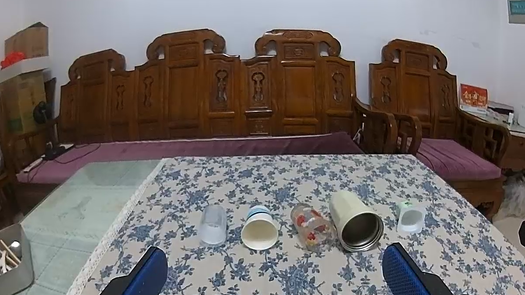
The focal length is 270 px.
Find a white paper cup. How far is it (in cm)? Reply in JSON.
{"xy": [260, 230], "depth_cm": 51.3}
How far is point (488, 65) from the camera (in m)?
1.494
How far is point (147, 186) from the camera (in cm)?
75.7
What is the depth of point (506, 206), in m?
1.284
